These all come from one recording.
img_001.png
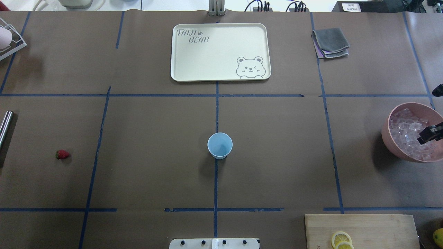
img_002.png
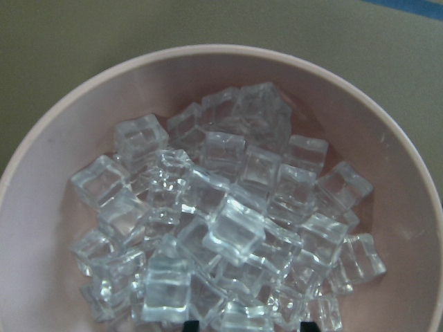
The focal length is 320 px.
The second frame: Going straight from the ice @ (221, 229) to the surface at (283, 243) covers 40 millimeters.
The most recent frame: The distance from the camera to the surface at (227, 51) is 125 millimeters.
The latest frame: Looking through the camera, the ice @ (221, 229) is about 157 millimeters away.
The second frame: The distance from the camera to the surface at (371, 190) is 173 millimeters.
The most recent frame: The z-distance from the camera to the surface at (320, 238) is 173 millimeters.
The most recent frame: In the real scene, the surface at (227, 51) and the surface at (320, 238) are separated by 110 millimeters, point to point.
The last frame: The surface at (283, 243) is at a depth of 174 millimeters.
